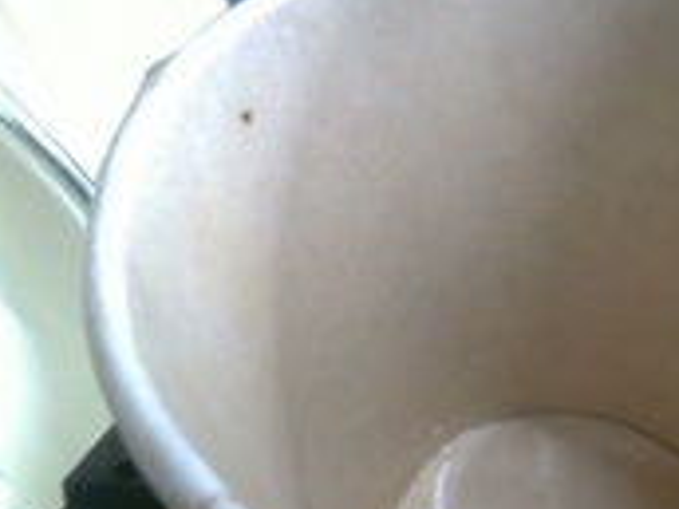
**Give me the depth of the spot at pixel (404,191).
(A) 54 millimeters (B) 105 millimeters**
B

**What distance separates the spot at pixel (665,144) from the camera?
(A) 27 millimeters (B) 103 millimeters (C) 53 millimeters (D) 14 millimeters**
B

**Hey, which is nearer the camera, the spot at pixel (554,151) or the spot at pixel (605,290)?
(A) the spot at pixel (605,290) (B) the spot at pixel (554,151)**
B

